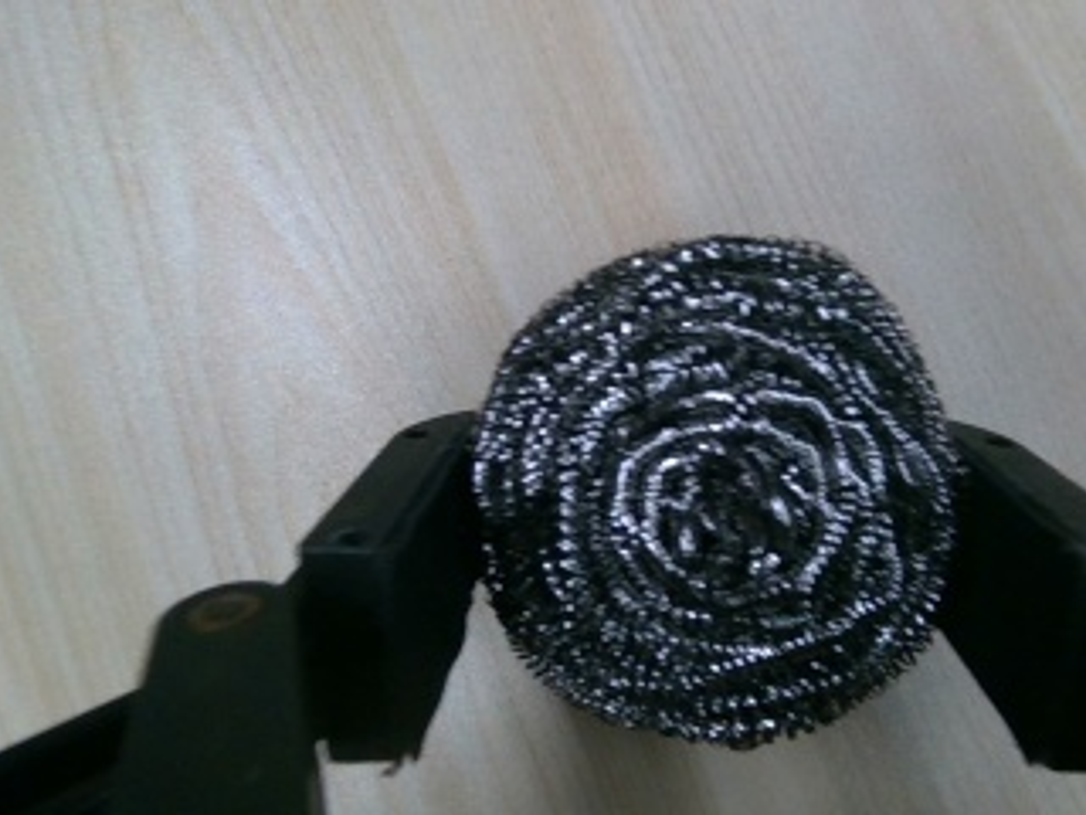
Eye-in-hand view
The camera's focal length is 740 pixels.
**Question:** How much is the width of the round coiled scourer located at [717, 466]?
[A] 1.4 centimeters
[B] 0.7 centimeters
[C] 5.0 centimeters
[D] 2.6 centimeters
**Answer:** C

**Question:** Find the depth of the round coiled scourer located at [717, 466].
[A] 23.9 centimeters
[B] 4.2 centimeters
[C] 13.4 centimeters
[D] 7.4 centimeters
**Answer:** D

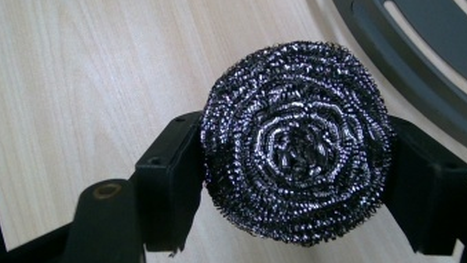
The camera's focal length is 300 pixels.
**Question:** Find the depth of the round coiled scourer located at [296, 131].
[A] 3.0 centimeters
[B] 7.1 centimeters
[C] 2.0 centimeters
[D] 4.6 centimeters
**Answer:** B

